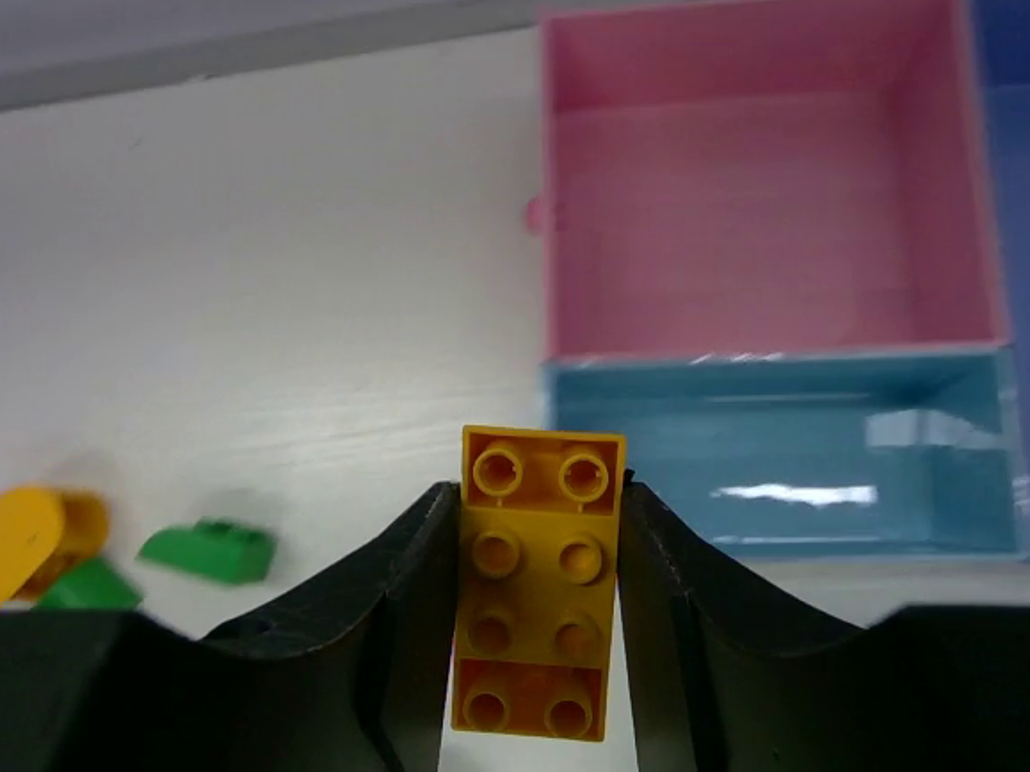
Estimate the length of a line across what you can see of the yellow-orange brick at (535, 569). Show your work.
Physical size ≈ 5.9 cm
Edge pixels: (525, 735), (545, 432)
Size in pixels = √((545 - 525)² + (735 - 432)²) = 304 px
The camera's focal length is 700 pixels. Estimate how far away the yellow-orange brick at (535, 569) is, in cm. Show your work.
Depth = focal length × physical size / size in pixels = 700 × 5.9 / 304 = 13.6 cm
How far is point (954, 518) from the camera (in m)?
0.28
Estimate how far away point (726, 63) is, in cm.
31.2
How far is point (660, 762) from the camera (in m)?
0.09
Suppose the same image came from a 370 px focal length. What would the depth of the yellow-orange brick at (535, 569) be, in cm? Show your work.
Depth = focal length × physical size / size in pixels = 370 × 5.9 / 304 = 7.2 cm
